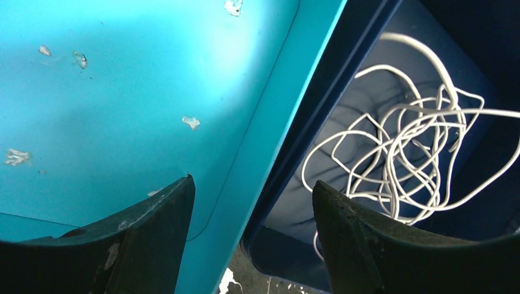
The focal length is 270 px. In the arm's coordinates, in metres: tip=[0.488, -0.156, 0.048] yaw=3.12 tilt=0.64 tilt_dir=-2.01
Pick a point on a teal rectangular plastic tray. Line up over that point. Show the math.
Teal rectangular plastic tray: at (152, 86)
Spot straight below the gripper: (251, 180)
Offset right in the image ≈ -0.048 m
Offset up in the image ≈ 0.052 m
Image right, in the arm's axes = (cos(yaw), sin(yaw)) = (cos(3.12), sin(3.12)) = (-1.000, 0.022)
Image up, in the arm's axes = (-sin(yaw), cos(yaw)) = (-0.022, -1.000)
Move = offset right · image right + offset up · image up = -0.048 · (-1.000, 0.022) + 0.052 · (-0.022, -1.000) = (0.047, -0.053) m
Goal = tip + move = (0.488, -0.156) + (0.047, -0.053) = (0.535, -0.209) m
Distance to move = √(0.047² + (-0.053)²) = 0.071 m
Lined up before moving (within 0.02 m)? 0.071 ≥ 0.02, so no
